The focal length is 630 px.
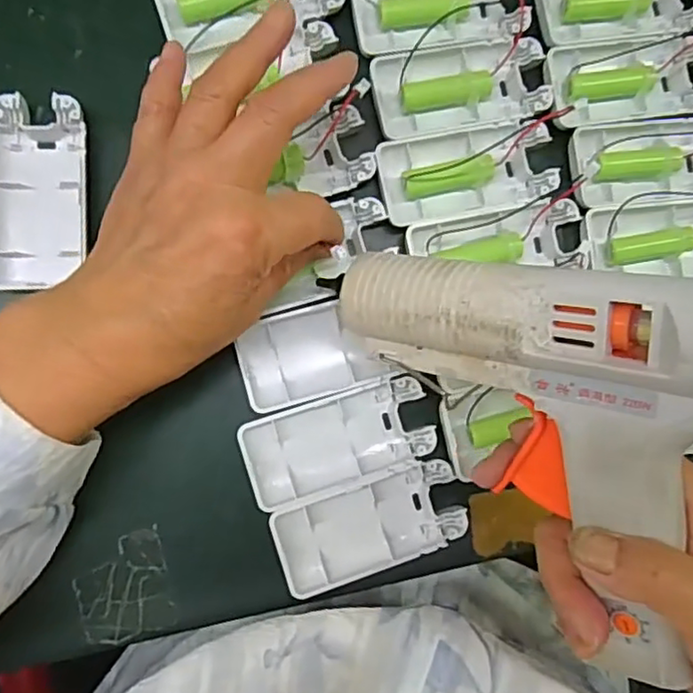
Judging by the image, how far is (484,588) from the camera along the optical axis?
365 mm

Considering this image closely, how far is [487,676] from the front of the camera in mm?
259

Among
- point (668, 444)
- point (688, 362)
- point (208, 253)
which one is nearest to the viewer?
point (688, 362)

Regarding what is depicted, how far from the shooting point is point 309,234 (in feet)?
0.881

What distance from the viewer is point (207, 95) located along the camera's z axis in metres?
0.247

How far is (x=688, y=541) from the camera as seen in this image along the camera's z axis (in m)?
0.233

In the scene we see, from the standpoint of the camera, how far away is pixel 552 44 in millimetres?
331

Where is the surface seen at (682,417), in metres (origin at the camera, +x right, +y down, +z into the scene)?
(0.113, 0.024, 0.207)

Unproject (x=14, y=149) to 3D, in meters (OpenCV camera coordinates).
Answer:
(-0.165, -0.098, 0.315)

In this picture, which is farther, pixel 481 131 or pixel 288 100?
pixel 481 131

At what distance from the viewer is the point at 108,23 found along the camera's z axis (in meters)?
0.330

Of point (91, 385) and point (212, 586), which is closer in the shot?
point (91, 385)

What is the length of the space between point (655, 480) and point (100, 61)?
327 millimetres

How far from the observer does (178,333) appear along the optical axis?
251 millimetres

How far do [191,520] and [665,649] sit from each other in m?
0.220

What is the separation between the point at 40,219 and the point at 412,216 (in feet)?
0.615

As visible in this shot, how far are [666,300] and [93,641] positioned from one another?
0.988ft

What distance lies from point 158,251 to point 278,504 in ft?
0.458

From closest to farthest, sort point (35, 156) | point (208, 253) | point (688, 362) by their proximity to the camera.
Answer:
point (688, 362), point (208, 253), point (35, 156)

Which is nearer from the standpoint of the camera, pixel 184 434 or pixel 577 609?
pixel 577 609

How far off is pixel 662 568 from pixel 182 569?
0.726 feet

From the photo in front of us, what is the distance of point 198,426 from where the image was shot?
32.6 centimetres

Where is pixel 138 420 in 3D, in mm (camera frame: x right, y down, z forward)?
(-105, 37, 322)
